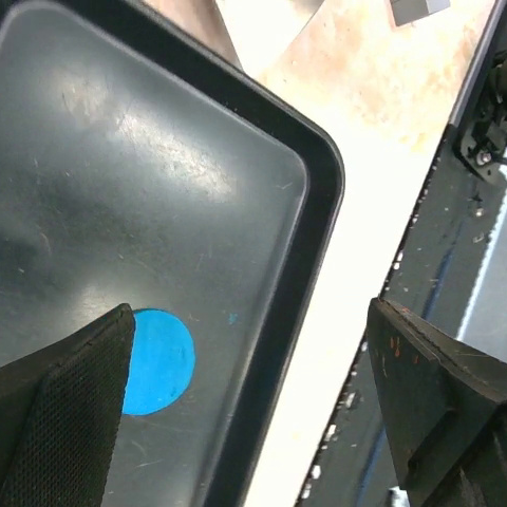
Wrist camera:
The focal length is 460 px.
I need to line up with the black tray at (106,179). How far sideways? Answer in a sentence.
The left/right displacement of the black tray at (106,179) relative to the tool tip is 8.6cm left.

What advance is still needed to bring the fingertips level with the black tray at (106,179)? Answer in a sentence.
The approach-axis offset between the TCP and the black tray at (106,179) is 11.7cm.

